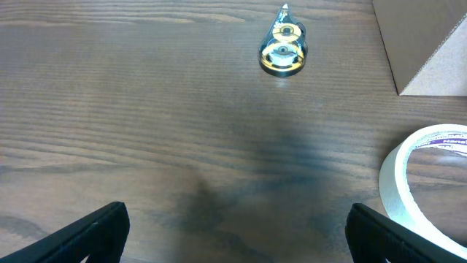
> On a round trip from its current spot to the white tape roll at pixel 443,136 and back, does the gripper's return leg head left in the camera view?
yes
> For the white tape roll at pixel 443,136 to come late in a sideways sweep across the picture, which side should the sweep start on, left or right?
left
